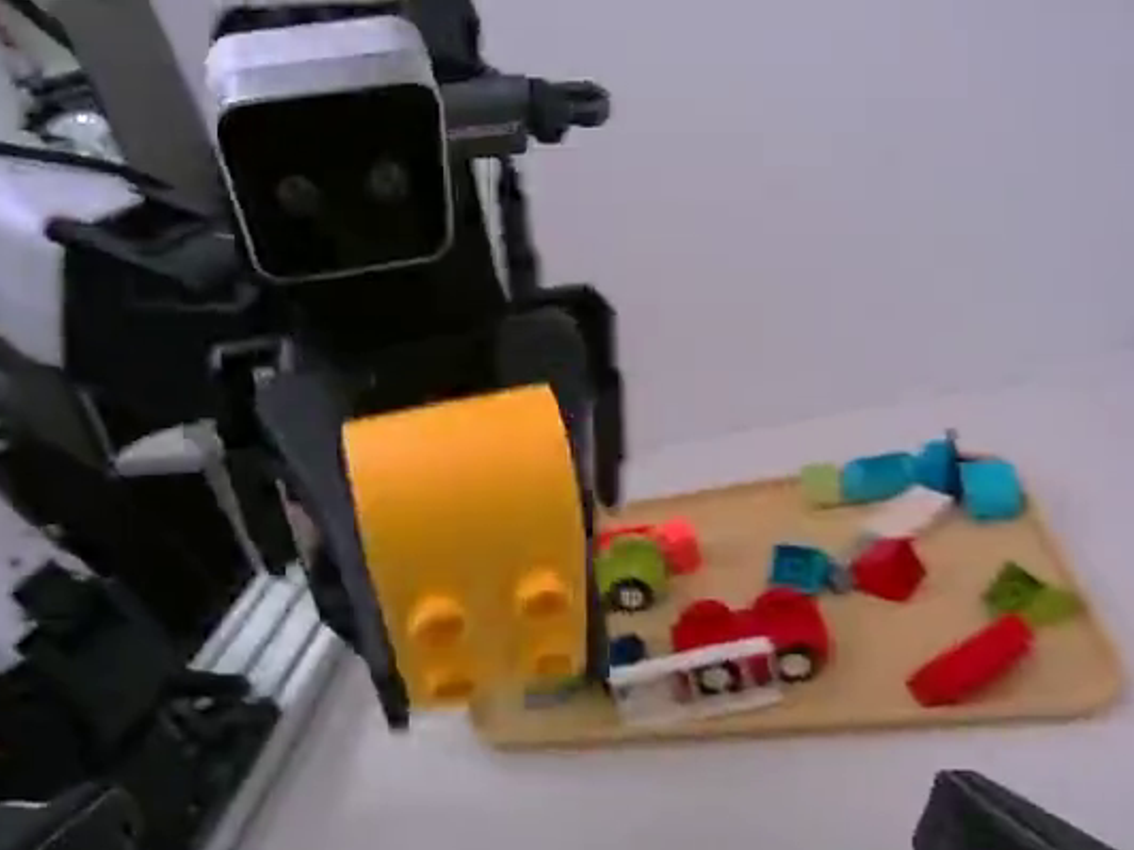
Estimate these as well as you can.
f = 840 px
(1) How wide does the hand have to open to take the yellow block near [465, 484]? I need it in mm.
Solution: 31mm.
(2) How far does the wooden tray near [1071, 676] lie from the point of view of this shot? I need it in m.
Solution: 0.453m.
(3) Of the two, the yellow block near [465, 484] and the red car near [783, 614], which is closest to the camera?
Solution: The yellow block.
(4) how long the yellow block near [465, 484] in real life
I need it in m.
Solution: 0.045m.
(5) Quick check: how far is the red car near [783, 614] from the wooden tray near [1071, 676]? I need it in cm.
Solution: 15.6cm.
